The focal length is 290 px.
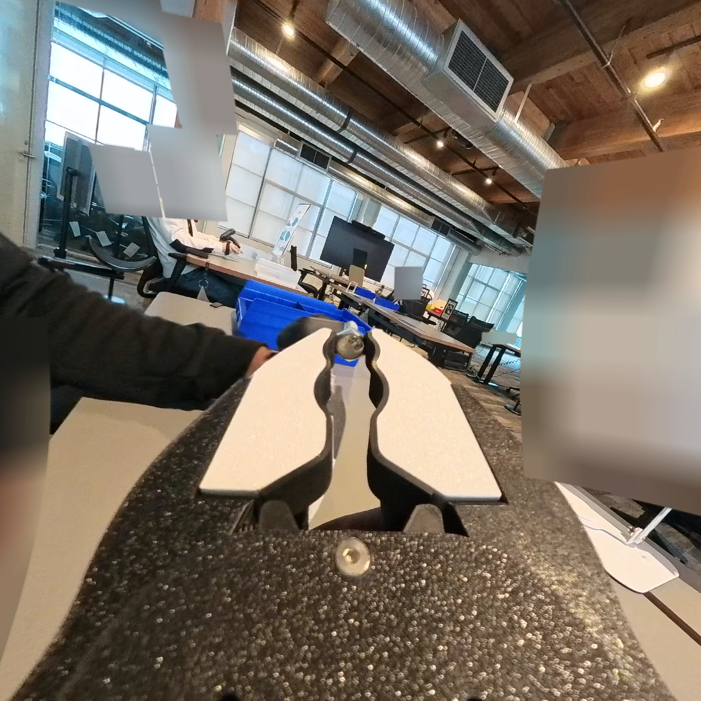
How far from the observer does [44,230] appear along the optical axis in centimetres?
356.5

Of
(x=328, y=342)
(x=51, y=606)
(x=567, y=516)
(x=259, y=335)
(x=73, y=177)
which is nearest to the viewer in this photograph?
(x=567, y=516)

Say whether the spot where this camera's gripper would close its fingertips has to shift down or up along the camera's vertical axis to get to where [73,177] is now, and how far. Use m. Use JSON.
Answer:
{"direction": "up", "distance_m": 0.789}

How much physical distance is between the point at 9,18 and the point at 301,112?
3.10 m

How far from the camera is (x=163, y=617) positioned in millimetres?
42

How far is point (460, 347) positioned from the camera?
278.6cm

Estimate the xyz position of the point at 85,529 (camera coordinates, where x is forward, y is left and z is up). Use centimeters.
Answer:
(19.7, 17.7, -12.0)

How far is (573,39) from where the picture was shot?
7.531 feet

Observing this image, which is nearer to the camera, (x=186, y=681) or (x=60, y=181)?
(x=186, y=681)

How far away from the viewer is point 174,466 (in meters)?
0.07

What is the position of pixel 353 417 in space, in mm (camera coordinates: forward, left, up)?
(478, -4, -109)

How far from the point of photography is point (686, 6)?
69.20 inches

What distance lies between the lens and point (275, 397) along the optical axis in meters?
0.09

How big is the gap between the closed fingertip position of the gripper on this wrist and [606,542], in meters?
0.51

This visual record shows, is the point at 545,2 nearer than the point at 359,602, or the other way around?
the point at 359,602

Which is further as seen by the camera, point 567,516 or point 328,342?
point 328,342

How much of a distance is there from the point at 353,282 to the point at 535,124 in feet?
9.33

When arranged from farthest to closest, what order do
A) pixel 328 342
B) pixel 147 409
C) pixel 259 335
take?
pixel 259 335 > pixel 147 409 > pixel 328 342

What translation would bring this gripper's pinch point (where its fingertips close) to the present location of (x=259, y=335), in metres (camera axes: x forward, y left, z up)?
(0.461, 0.187, 0.020)

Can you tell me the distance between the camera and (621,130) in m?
2.98

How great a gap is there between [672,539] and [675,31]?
12.518 feet

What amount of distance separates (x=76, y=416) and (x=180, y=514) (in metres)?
0.32

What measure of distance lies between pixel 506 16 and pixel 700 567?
4.50 meters

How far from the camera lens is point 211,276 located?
185.4cm

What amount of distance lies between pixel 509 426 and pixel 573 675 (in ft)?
12.64

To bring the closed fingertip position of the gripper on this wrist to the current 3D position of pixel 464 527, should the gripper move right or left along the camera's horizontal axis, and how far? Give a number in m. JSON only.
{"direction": "right", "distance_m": 0.022}

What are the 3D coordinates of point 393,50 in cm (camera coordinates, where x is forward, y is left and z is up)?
(223.5, -32.6, 227.9)
